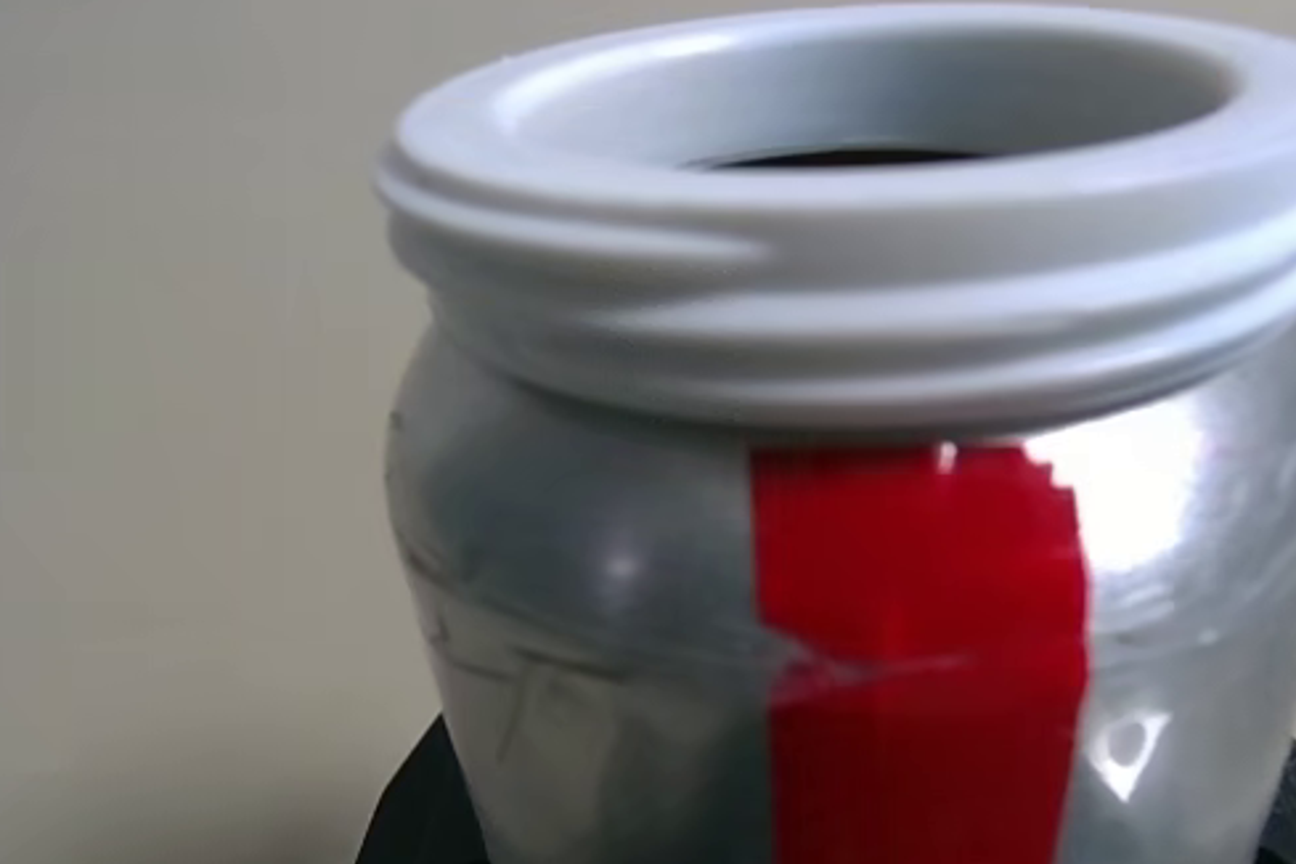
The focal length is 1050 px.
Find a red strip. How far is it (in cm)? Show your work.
Pixel: (923, 571)
Opposite edges: (772, 729), (1077, 722)
Span in pixels = √((1077 − 772)² + (729 − 722)²) = 305 px
Physical span ≈ 1.7 cm
Depth = focal length × physical span / span in pixels = 1050 × 1.7 / 305 = 5.9 cm
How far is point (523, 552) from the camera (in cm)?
6.0
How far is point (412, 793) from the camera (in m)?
0.090
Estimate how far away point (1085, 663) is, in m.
0.057
